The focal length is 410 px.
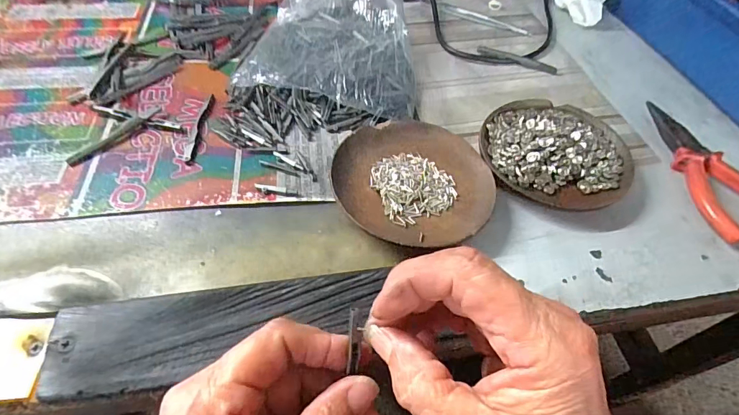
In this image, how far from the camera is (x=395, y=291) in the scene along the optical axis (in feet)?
0.495

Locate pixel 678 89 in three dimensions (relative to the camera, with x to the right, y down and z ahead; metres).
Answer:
(0.302, -0.115, 0.403)

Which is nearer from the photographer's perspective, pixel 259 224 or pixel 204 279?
pixel 204 279

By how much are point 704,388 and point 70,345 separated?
1.141 metres

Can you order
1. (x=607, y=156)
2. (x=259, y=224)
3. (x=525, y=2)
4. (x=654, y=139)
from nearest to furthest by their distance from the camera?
(x=259, y=224)
(x=607, y=156)
(x=654, y=139)
(x=525, y=2)

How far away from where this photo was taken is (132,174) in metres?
0.302

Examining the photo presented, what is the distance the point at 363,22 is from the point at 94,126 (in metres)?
0.250

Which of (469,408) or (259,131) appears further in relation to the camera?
(259,131)

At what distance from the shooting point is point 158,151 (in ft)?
1.048

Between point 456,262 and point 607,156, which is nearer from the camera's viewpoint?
point 456,262

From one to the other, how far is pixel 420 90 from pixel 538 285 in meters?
0.205

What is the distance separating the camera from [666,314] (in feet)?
0.908

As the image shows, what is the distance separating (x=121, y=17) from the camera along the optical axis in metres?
0.431

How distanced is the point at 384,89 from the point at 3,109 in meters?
0.313

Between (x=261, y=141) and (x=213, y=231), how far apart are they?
0.087 meters

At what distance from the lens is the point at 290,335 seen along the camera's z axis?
0.168 metres

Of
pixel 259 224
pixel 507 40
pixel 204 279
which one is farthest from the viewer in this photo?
pixel 507 40

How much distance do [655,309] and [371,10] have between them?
0.339 meters

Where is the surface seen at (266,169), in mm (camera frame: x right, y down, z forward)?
(-77, -28, 309)

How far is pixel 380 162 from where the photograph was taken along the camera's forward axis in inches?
12.14

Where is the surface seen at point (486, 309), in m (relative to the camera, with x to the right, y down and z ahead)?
(0.038, 0.034, 0.135)

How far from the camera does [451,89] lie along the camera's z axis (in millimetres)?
388

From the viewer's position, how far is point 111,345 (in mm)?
220
